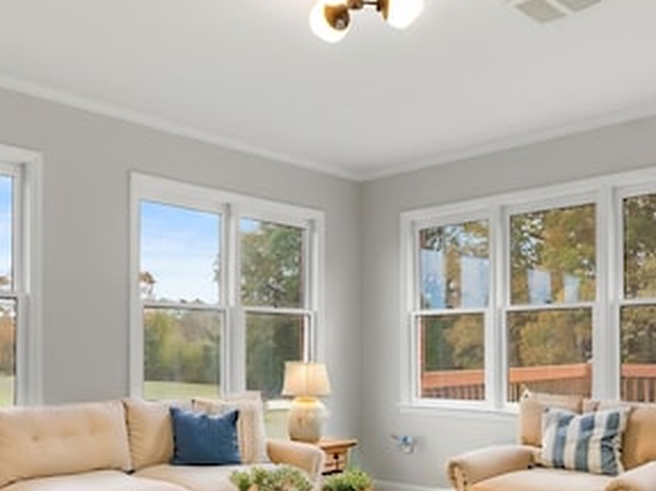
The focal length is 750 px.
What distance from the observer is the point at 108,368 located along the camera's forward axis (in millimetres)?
4372

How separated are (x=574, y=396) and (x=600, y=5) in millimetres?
2398

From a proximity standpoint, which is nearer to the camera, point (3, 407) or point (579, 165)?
point (3, 407)

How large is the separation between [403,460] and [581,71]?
3.03 m

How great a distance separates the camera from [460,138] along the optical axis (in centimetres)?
509

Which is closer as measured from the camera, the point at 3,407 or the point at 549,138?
the point at 3,407

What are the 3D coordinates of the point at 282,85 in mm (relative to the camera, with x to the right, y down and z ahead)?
(-241, -840, 4159)

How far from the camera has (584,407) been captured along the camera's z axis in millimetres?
4091

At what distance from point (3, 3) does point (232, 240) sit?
2267 mm

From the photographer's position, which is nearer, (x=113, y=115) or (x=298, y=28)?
(x=298, y=28)

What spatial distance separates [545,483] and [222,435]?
5.79ft

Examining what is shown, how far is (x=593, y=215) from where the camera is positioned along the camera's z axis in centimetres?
471

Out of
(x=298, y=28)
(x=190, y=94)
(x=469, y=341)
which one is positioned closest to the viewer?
(x=298, y=28)

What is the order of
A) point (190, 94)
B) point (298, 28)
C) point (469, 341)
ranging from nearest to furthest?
1. point (298, 28)
2. point (190, 94)
3. point (469, 341)

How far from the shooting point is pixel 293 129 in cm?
493

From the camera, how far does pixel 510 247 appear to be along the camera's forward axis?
5.17 meters

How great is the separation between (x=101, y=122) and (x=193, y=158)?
2.12ft

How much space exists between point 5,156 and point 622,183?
3.51 metres

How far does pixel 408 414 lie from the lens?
5.49 meters

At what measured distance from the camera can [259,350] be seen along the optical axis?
530cm

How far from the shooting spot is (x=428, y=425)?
5.35m

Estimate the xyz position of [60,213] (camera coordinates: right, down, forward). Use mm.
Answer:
(-1493, -164, 4275)

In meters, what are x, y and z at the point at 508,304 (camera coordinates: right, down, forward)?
(1.25, 0.42, 5.11)
